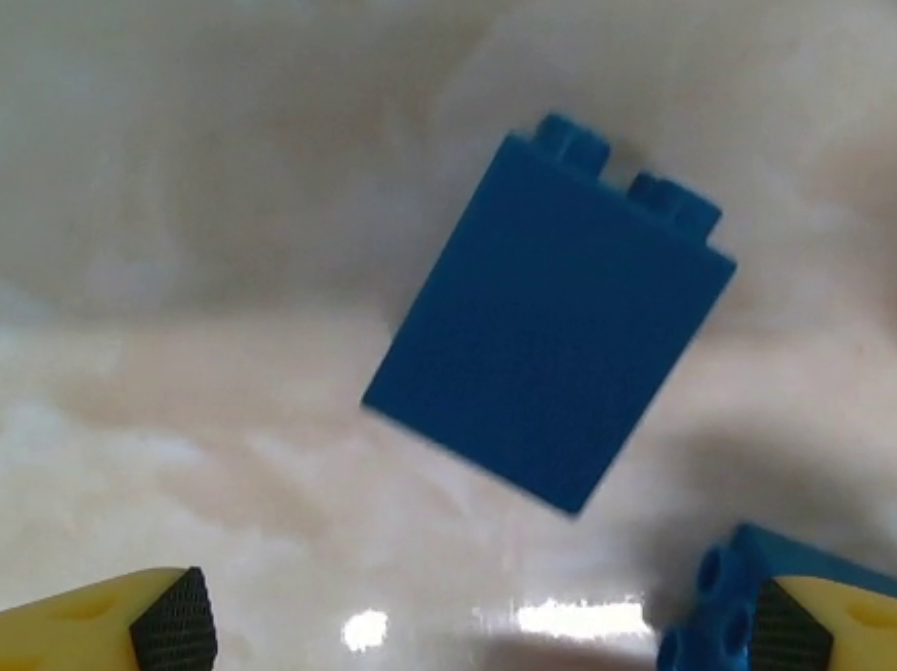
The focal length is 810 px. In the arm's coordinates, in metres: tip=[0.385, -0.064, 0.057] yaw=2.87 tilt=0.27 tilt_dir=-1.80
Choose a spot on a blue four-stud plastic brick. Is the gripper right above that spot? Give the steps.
Blue four-stud plastic brick: at (573, 286)
Spot straight below the gripper: (484, 475)
Gap right in the image: about 0.010 m
Gap up in the image: about 0.037 m
Image right, in the arm's axes = (cos(yaw), sin(yaw)) = (cos(2.87), sin(2.87)) = (-0.963, 0.268)
Image up, in the arm's axes = (-sin(yaw), cos(yaw)) = (-0.268, -0.963)
Move = gap right * image right + gap up * image up = 0.010 * (-0.963, 0.268) + 0.037 * (-0.268, -0.963) = (-0.020, -0.033) m
Target = tip + move = (0.385, -0.064) + (-0.020, -0.033) = (0.365, -0.097) m
Length of the move = sqrt((-0.020)^2 + (-0.033)^2) = 0.039 m
Lined up (within 0.02 m)? 0.039 >= 0.02, so no
